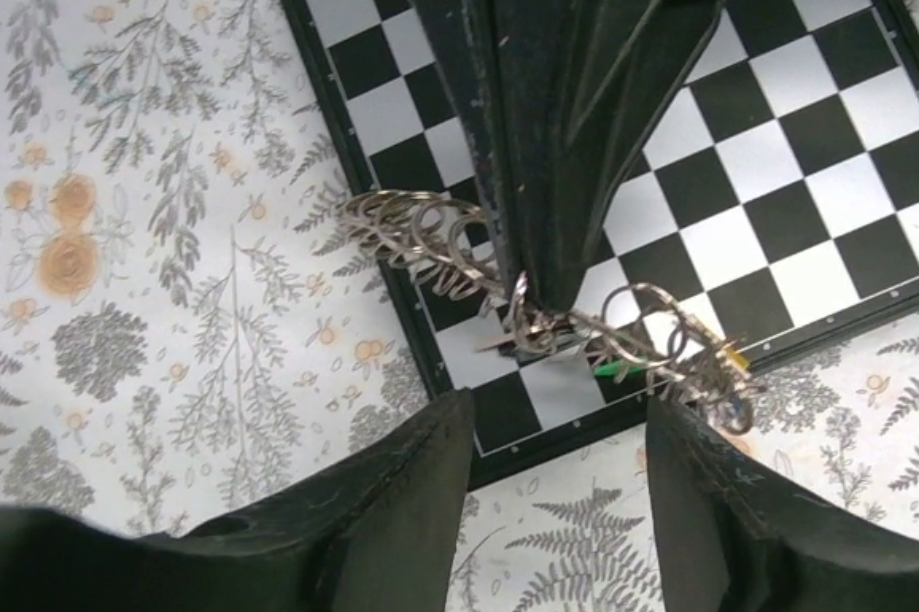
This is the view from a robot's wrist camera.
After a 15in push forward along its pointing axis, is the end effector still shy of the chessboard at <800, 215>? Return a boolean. False
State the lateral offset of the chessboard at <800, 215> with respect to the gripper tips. 127mm to the right.
